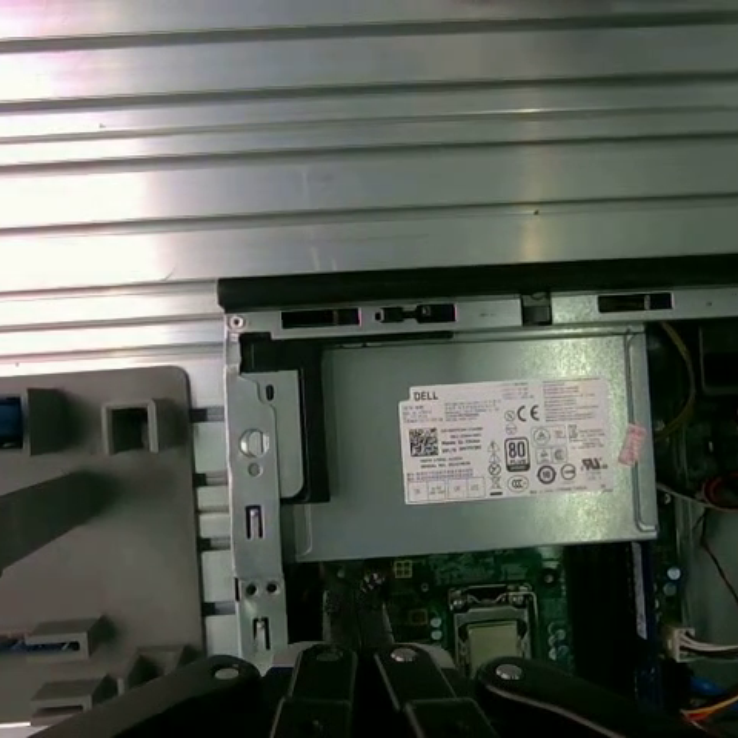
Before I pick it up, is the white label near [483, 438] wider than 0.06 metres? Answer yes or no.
no

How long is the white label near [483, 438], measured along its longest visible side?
Looks like 0.077 metres.

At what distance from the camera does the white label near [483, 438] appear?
The camera is 0.221 metres from the white label near [483, 438].

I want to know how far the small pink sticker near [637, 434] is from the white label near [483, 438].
Straight line: 0.057 metres.

